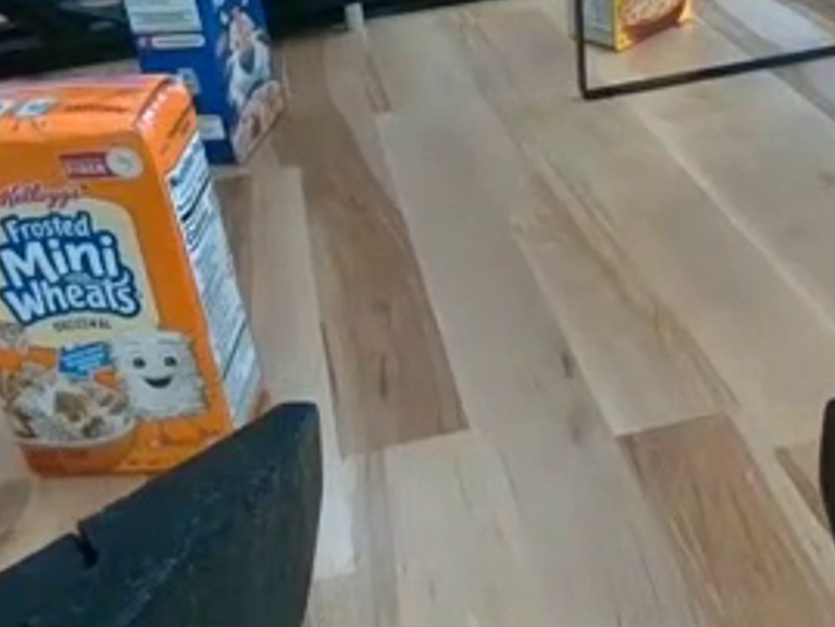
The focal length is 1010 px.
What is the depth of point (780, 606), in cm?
26.6
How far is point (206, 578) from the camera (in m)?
0.075
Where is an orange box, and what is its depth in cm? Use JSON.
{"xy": [57, 178], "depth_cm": 27.8}
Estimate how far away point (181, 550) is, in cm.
7.2
